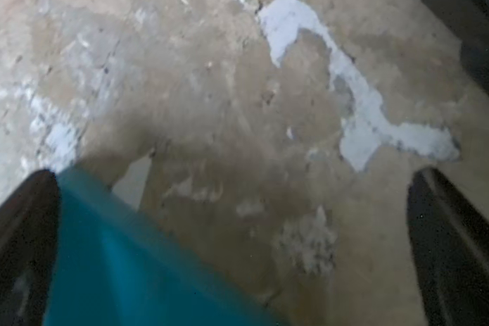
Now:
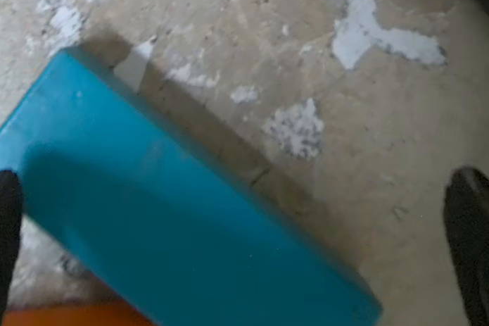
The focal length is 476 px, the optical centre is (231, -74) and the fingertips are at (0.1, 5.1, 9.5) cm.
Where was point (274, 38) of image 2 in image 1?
[278, 142]
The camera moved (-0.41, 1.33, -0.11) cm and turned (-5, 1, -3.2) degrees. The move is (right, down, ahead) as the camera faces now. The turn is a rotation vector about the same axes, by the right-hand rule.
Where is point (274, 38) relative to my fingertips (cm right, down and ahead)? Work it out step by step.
Same point in image 1: (278, 142)
Lens distortion: small, but non-square pixels can throw off triangulation
Depth by eye ≈ 12.6 cm
Right of the camera ≈ 1.1 cm
Down from the camera ≈ 2.8 cm
Offset = (right, down, depth) − fingertips = (1.1, 2.8, 12.6) − (0.1, 5.1, 9.5) = (1.0, -2.3, 3.1) cm
Between the fingers? no
